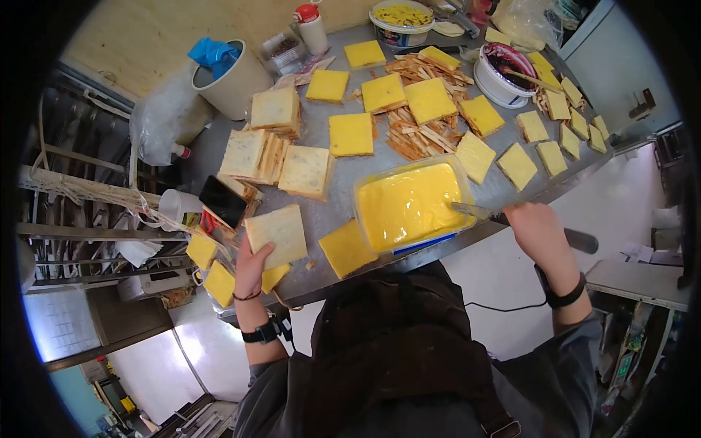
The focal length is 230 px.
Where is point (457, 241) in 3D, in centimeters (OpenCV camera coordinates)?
(24.7, 3.9, 51.1)

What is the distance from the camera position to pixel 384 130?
54.2 cm

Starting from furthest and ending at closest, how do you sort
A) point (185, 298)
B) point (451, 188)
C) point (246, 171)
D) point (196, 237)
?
1. point (185, 298)
2. point (196, 237)
3. point (451, 188)
4. point (246, 171)

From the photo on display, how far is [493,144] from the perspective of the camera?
51.3 centimetres

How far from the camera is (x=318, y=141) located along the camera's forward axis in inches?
22.04

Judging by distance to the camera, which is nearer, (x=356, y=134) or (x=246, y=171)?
(x=246, y=171)

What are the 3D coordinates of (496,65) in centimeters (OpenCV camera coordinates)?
(44.7, -51.2, 47.5)

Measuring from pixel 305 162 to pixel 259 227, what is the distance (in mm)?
193

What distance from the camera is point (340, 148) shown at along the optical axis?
1.733ft

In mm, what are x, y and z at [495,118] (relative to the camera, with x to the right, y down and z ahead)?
(388, -300, 488)

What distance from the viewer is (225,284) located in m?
0.531

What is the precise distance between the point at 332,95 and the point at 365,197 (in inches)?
12.11

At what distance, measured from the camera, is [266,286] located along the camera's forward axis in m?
0.526

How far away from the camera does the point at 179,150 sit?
1.786 ft

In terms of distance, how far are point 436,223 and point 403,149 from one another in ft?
0.660

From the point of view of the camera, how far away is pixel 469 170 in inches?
19.53

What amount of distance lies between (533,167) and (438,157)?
1.051 feet

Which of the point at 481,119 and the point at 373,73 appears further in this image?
the point at 373,73

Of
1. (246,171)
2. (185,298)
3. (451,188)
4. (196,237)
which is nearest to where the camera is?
(246,171)

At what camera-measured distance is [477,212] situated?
39.2 cm

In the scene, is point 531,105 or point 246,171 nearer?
point 246,171

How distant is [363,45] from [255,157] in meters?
0.479

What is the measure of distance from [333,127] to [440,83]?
0.991 ft
